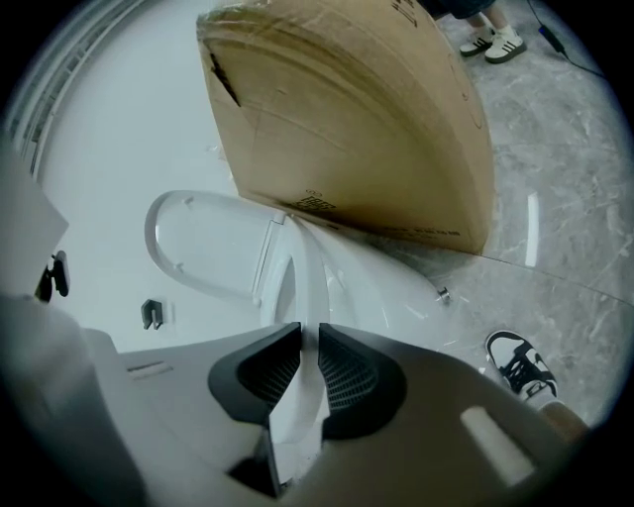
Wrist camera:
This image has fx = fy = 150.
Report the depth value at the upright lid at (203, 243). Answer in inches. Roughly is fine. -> 19 inches
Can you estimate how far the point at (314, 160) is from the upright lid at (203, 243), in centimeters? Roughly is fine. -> 53 centimeters
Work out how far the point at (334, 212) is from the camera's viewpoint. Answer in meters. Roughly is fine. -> 0.43 meters
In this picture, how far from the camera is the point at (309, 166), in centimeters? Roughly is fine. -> 19 centimeters
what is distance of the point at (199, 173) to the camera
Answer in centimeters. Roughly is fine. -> 59 centimeters
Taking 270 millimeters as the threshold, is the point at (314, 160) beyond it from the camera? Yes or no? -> No
